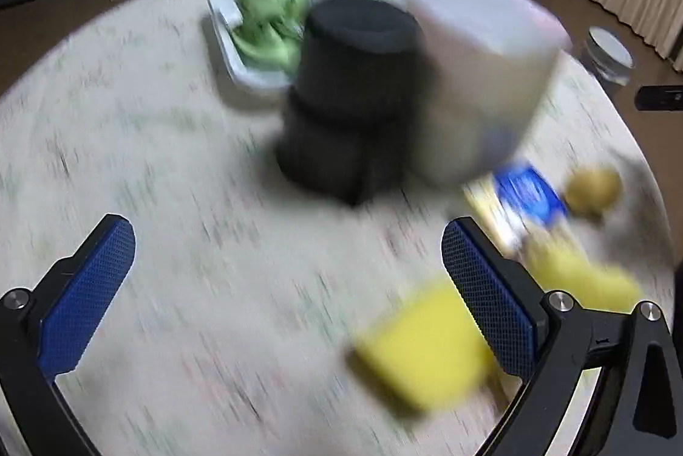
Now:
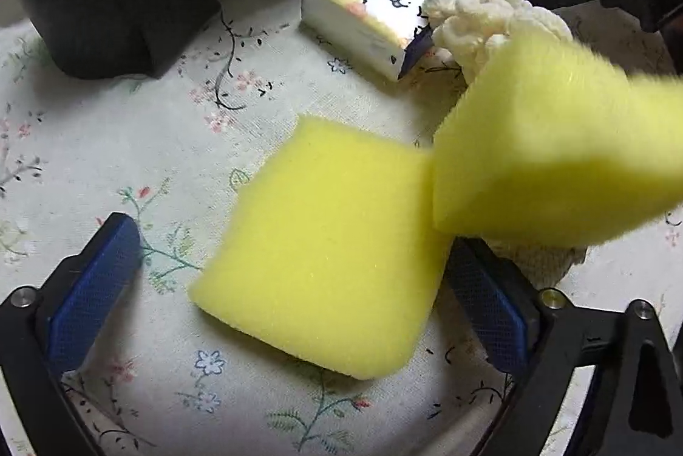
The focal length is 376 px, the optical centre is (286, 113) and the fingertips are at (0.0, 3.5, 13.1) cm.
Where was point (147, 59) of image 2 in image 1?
[354, 197]
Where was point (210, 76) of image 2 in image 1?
[388, 225]
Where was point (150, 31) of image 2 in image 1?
[366, 183]
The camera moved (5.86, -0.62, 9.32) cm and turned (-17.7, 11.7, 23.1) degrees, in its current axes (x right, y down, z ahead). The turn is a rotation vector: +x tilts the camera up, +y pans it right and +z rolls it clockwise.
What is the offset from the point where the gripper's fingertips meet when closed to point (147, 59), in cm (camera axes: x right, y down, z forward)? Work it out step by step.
Match in image 1: (354, 197)
Lens distortion: too large to triangulate
Depth by eye ≈ 14.7 cm
Right of the camera ≈ -5.7 cm
Down from the camera ≈ -2.2 cm
Offset = (right, down, depth) - fingertips = (-5.7, -2.2, 14.7) - (0.0, 3.5, 13.1) = (-5.7, -5.7, 1.6) cm
Between the fingers? no
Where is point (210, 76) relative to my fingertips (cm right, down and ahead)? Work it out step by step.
Match in image 1: (388, 225)
Lens distortion: too large to triangulate
Depth by eye ≈ 15.1 cm
Right of the camera = (x - centre x) * depth / focal length = (210 - 286) * 15.1 / 376 = -3.1 cm
Down from the camera = (y - centre y) * depth / focal length = (76 - 113) * 15.1 / 376 = -1.5 cm
Offset = (right, down, depth) - fingertips = (-3.1, -1.5, 15.1) - (0.0, 3.5, 13.1) = (-3.1, -5.0, 2.0) cm
Between the fingers? no
